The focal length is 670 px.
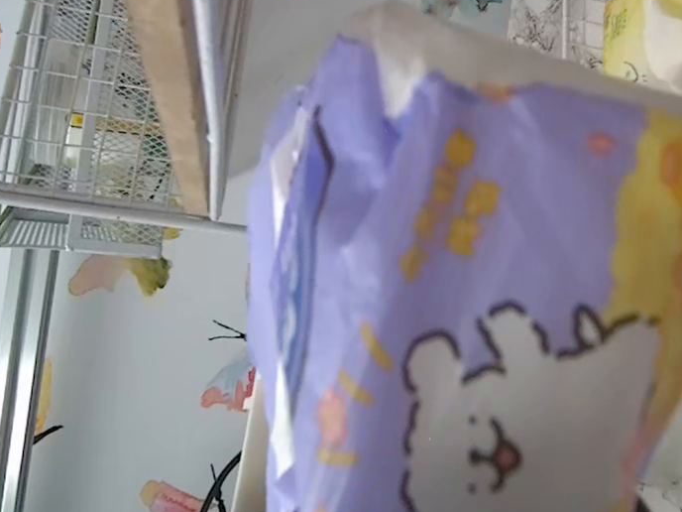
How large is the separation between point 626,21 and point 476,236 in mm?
276

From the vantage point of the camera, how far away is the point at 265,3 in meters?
0.648

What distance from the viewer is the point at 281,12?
65.2cm

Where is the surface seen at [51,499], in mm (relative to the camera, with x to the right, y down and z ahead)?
(-253, 199, 687)

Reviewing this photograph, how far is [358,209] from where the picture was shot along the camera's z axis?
67 mm

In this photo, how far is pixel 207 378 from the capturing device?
701 mm

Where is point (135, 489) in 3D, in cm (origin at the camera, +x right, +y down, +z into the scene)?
(-18.4, 19.9, 70.0)

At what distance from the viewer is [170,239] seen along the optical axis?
67.9 cm

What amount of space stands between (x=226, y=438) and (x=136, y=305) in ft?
0.494

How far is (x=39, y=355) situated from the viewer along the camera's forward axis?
63.7cm

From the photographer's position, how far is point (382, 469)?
6.7 centimetres

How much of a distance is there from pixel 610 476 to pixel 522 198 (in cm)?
2.7

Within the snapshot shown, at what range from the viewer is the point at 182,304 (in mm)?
689

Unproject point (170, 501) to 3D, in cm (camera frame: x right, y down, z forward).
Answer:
(-15.4, 21.3, 70.6)

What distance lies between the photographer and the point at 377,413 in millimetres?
66

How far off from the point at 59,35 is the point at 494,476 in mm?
593
